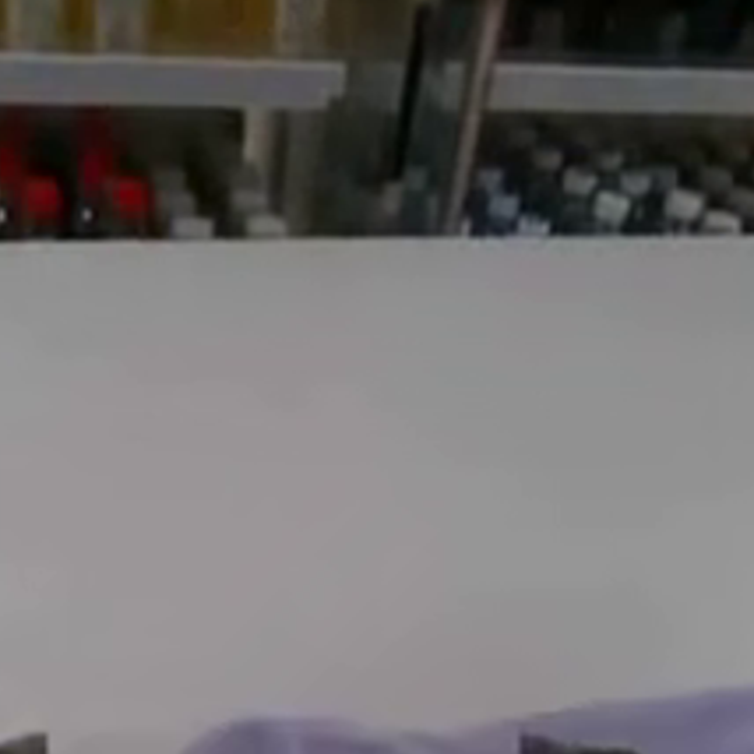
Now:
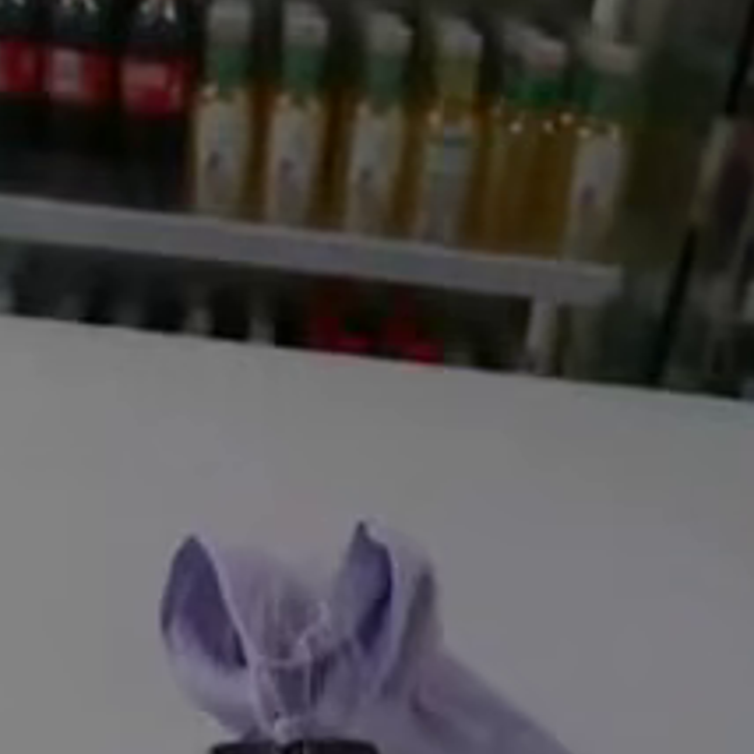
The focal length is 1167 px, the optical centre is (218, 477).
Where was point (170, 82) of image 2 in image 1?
out of view
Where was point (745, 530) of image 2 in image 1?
[611, 450]
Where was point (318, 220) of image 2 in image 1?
out of view
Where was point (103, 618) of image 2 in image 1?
out of view
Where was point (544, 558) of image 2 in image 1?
[363, 565]
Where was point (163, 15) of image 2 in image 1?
out of view
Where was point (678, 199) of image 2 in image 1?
out of view
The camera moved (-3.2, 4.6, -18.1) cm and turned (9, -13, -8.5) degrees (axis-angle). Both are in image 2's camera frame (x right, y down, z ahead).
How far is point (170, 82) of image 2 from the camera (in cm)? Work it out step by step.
Same point in image 1: out of view, so can't triangulate
Depth ≈ 106.7 cm
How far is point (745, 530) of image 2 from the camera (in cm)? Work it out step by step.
Same point in image 1: (611, 450)
Lens distortion: small
Without the rotation = (611, 450) rotated by (-9, 13, 8.5) degrees = (929, 730)
Parallax in y = 730 − 530 = 200 px
Pixels from centre = 730 − 477 = 253 px
Depth = (focal length × move down − pixels from centre × move ahead) / parallax = (1167 × 4.6 − 253 × (-18.1)) / 200 = (5368.2 − (-4579.3)) / 200 = 9947.5 / 200 = 49.7 cm
